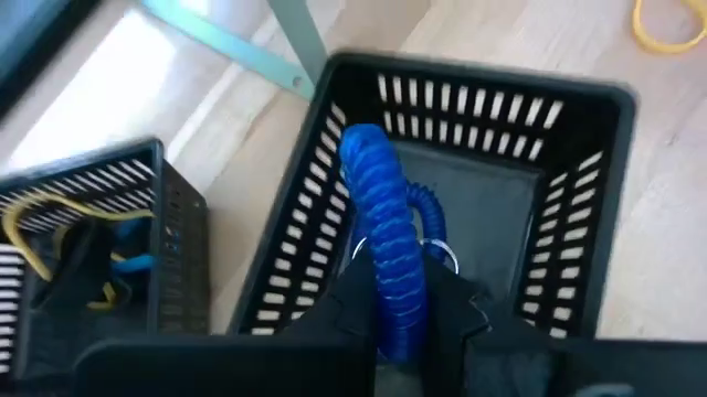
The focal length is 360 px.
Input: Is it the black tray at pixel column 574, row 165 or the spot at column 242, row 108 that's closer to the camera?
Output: The black tray at pixel column 574, row 165.
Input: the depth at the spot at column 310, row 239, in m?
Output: 0.157 meters.
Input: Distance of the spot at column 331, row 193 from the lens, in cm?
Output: 16.6 centimeters.
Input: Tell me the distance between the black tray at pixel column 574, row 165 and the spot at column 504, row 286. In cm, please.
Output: 5.9 centimeters.
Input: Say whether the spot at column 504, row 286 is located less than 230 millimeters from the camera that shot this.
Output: Yes.
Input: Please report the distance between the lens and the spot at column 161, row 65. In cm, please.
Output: 24.8 centimeters.
